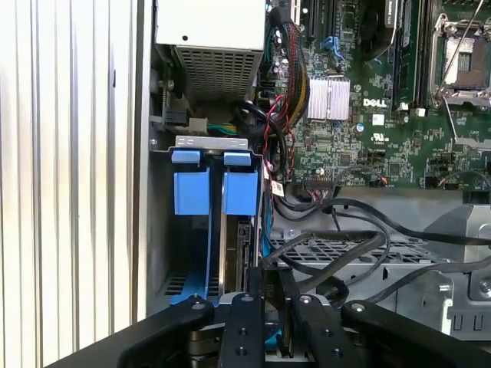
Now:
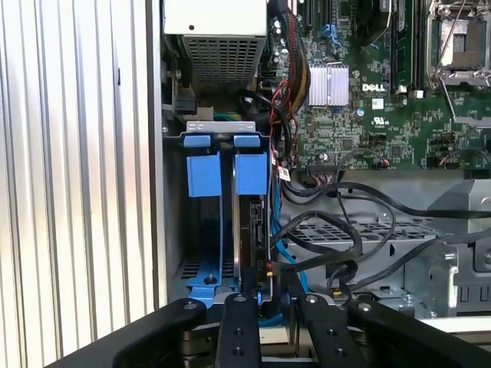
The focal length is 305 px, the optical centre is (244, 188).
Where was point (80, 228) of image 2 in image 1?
[66, 233]
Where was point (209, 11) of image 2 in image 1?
[204, 22]
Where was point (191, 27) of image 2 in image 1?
[185, 38]
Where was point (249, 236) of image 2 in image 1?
[236, 257]
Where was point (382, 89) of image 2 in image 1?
[383, 105]
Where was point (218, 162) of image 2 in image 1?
[207, 180]
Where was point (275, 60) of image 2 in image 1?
[275, 70]
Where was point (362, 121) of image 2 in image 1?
[361, 137]
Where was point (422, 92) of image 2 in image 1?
[424, 110]
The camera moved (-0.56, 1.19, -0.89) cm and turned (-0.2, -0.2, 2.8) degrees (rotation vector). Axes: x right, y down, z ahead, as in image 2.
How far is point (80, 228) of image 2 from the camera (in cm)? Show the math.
Match in image 1: (66, 233)
Lens distortion: small
Corrected for the turn = (66, 233) rotated by (0.2, 0.2, -2.8) degrees = (70, 240)
Shift in y = 240 - 228 = 12 px
Pixels from centre = 240 - 188 = 52 px
Depth = (focal length * move down - pixels from centre * move ahead) / shift = (305 * 1.19 - 52 * (-0.89)) / 12 = (362.95 - (-46.28)) / 12 = 409.23 / 12 = 34.1 cm
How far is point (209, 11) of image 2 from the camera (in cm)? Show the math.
Match in image 1: (204, 22)
Lens distortion: small
Corrected for the turn = (204, 22) rotated by (0.2, 0.2, -2.8) degrees = (197, 23)
Shift in x = 197 - 209 = -12 px
Pixels from centre = 197 - 244 = -47 px
Depth = (focal length * move right - pixels from centre * move ahead) / shift = (305 * (-0.56) - (-47) * (-0.89)) / (-12) = (-170.8 - 41.83) / (-12) = -212.63 / (-12) = 17.7 cm
